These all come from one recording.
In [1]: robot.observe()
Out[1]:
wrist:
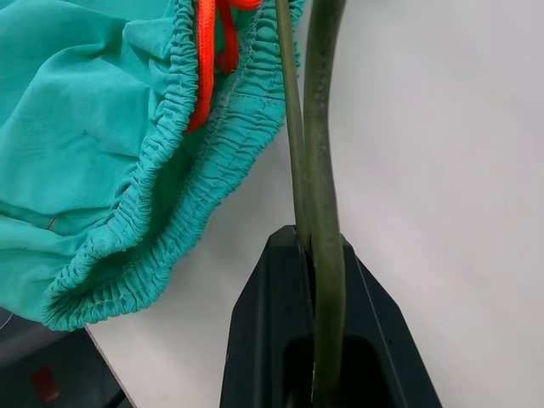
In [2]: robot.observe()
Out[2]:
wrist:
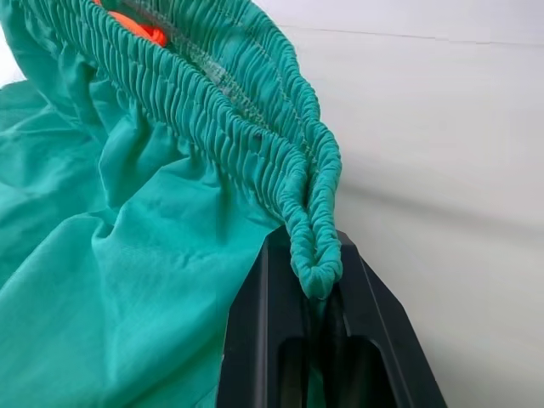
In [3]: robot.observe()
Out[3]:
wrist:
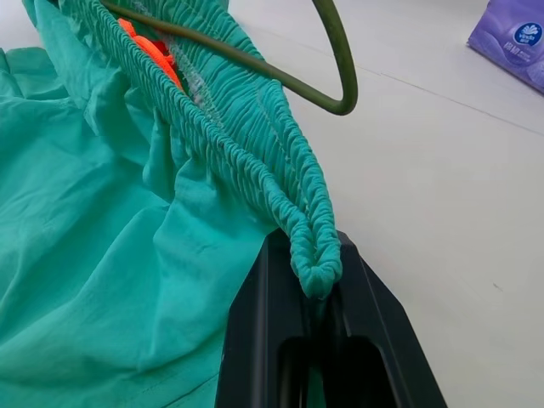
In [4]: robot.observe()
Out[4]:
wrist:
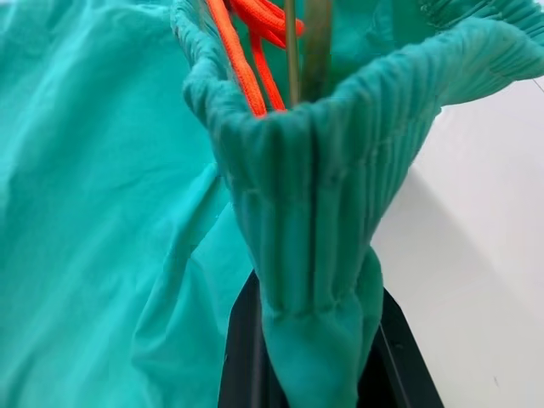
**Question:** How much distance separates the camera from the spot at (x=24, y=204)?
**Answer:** Approximately 15.6 centimetres.

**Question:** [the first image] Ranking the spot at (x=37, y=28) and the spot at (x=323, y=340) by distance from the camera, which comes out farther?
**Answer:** The spot at (x=37, y=28).

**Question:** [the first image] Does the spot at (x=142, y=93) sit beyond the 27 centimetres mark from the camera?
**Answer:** No.

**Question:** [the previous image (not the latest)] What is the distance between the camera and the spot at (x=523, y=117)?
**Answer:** Approximately 30.7 centimetres.

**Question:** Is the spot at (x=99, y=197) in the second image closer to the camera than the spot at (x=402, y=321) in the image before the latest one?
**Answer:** No.

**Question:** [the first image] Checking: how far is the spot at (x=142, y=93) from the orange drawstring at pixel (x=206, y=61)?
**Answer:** Approximately 3.3 centimetres.

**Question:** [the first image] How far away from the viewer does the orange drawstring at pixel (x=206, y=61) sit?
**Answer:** Approximately 8.6 centimetres.

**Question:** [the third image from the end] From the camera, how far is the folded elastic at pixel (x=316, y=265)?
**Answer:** Approximately 6.6 centimetres.

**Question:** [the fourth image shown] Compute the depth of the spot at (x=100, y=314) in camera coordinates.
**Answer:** Approximately 14.1 centimetres.

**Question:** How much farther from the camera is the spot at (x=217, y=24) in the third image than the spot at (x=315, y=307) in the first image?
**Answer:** 5.7 centimetres.

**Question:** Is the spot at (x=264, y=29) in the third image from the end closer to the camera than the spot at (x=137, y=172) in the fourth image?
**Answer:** Yes.

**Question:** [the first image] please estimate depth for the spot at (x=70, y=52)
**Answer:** Approximately 10.4 centimetres.

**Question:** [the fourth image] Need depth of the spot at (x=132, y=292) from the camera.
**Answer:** Approximately 14.3 centimetres.

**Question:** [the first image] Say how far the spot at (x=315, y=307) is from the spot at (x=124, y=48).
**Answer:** Approximately 10.0 centimetres.

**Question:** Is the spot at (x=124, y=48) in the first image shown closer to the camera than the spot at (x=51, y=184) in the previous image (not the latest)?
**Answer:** Yes.

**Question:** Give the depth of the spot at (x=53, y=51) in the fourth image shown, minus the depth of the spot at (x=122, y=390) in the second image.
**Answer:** 9.5 centimetres.

